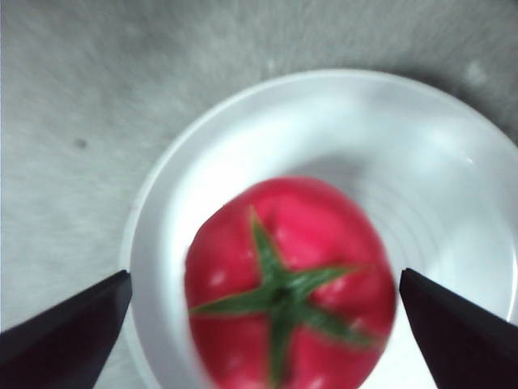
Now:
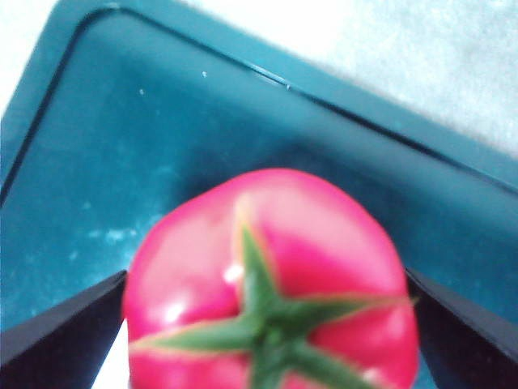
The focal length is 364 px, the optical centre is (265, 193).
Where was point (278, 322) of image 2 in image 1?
moved
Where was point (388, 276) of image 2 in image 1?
moved
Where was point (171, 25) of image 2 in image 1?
out of view
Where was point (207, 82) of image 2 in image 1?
out of view
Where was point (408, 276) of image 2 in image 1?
on the gripper
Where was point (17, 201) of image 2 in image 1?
out of view
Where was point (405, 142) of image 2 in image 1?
out of view
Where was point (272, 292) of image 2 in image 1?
moved
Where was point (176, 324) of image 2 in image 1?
moved
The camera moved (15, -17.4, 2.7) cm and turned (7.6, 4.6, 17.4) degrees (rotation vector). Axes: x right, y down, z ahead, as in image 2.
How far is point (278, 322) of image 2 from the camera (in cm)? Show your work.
Match in image 1: it moved, so can't triangulate
Depth by eye: about 7.4 cm
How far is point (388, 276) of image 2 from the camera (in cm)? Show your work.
Match in image 1: it moved, so can't triangulate
Depth by eye: about 8.4 cm
